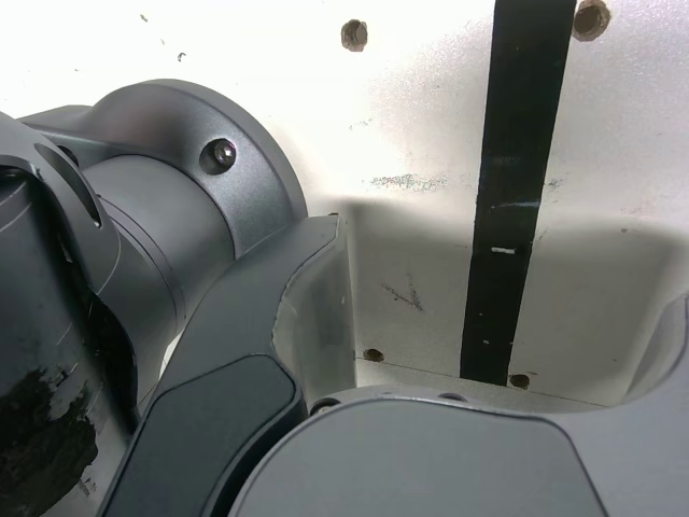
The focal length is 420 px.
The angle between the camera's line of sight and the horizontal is 53°.
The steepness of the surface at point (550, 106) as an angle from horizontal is 0°.
